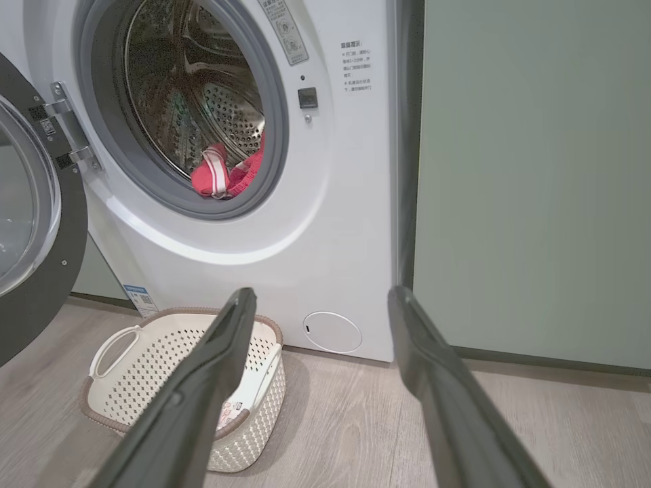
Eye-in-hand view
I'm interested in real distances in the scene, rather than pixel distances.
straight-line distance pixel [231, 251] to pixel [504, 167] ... 45.6 cm.
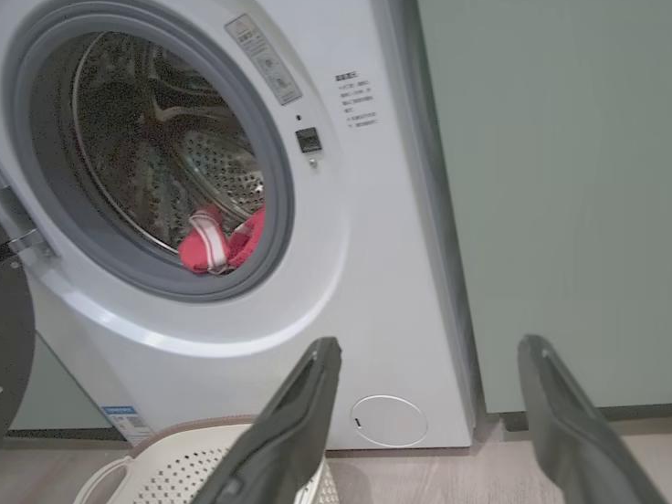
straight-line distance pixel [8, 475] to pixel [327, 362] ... 124.6 cm.
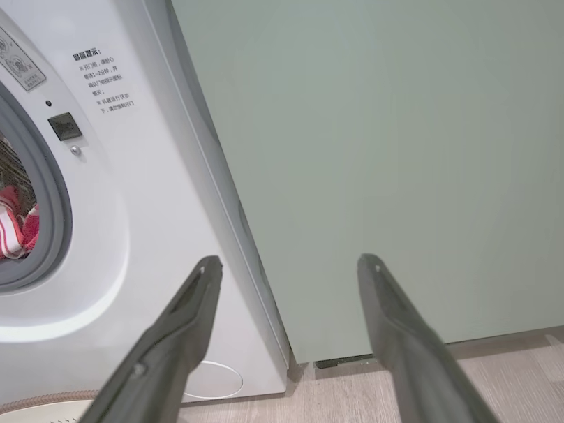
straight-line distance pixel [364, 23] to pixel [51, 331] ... 55.0 cm.
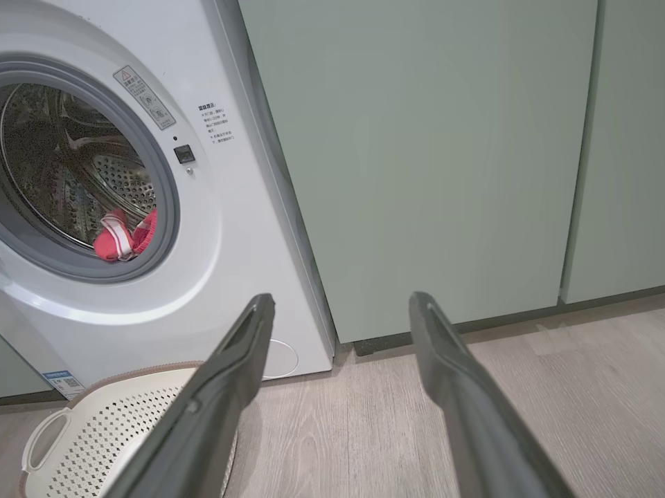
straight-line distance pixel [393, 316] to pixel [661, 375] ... 48.7 cm.
